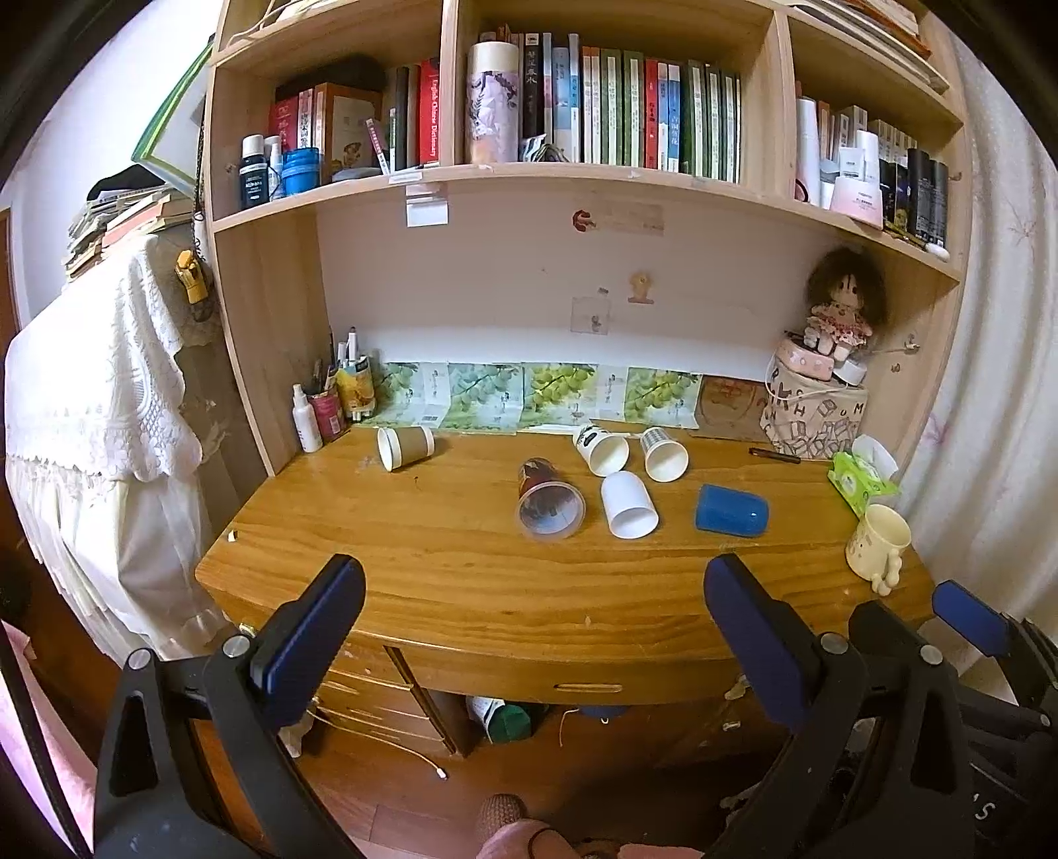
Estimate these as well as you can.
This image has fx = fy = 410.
the frosted white cup seen at <626, 499> aperture needed (centimeters) = 6
sensor-to-frosted white cup seen at <626, 499> distance (centimeters) = 52
foreground pick, the cream mug seen at <868, 547> vs the white plastic cup seen at <666, 457> = cream mug
the frosted white cup seen at <626, 499> tip-to-tip length (centimeters) = 10
